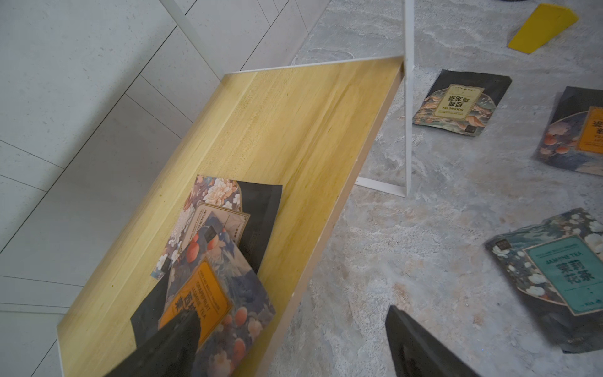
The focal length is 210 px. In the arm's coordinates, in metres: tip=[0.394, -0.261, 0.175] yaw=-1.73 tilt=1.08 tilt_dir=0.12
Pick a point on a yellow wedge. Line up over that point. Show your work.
Yellow wedge: pixel (541, 27)
Spot straight below the gripper: (293, 317)
Offset right in the image ≈ 0.261 m
Offset up in the image ≈ 0.291 m
Image right, in the arm's axes = (cos(yaw), sin(yaw)) = (cos(-1.73), sin(-1.73)) = (-0.159, -0.987)
Image up, in the arm's axes = (-sin(yaw), cos(yaw)) = (0.987, -0.159)
Move = offset right × image right + offset up × image up = 0.261 × (-0.159, -0.987) + 0.291 × (0.987, -0.159) = (0.246, -0.304) m
Goal = tip + move = (0.394, -0.261) + (0.246, -0.304) = (0.640, -0.565) m
Length of the move = √(0.246² + (-0.304)²) = 0.391 m
Lined up to begin with (within 0.02 m)? 0.391 ≥ 0.02, so no
